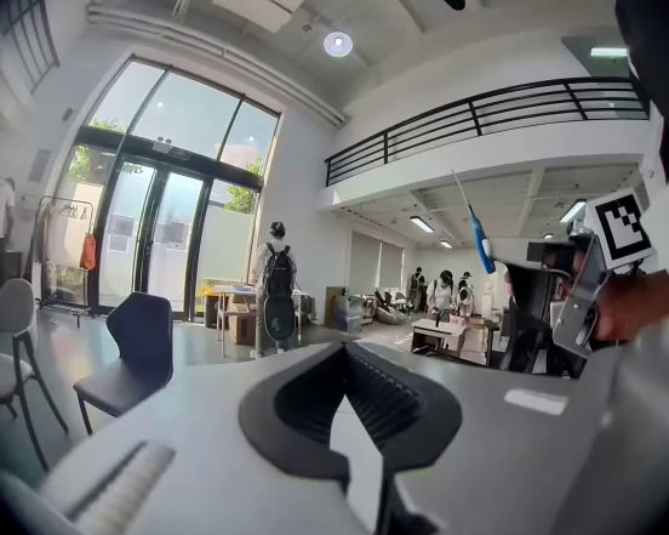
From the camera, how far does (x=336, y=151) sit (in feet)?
12.981

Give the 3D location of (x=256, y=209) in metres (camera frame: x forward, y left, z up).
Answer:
(3.260, 1.495, 1.090)

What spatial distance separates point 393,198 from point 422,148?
3.701ft

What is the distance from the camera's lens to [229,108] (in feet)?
8.676

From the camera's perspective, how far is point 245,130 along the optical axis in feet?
9.707

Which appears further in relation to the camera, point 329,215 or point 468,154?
point 329,215

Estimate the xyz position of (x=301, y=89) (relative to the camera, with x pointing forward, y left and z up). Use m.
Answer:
(2.932, 0.785, 3.818)

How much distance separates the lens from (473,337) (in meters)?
3.391

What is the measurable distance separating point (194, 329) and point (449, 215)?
5.425 metres

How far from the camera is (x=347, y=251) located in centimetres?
470.5

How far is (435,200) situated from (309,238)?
271.7cm

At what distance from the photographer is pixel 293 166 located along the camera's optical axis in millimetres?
3500

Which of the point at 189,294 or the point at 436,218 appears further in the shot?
the point at 436,218

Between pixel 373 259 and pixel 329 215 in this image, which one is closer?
pixel 329 215

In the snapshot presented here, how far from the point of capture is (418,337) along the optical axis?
2.288m

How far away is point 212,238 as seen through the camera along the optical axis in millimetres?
2836

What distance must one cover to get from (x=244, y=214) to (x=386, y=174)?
259.9cm
